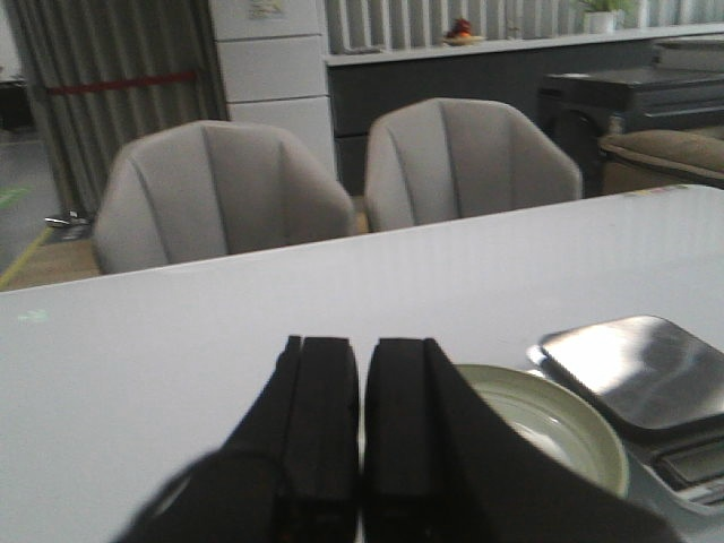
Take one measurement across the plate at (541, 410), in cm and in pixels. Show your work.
Actual size ≈ 14.7 cm
Edges: (481, 365), (628, 474)
Apparent size = √((628 − 481)² + (474 − 365)²) = 183 px
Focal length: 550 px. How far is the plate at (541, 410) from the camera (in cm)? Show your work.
Depth = focal length × actual size / apparent size = 550 × 14.7 / 183 = 44.2 cm
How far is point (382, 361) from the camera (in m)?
0.104
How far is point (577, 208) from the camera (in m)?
0.982
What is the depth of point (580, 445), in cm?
42.0
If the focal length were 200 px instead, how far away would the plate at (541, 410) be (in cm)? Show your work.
Depth = focal length × actual size / apparent size = 200 × 14.7 / 183 = 16.1 cm
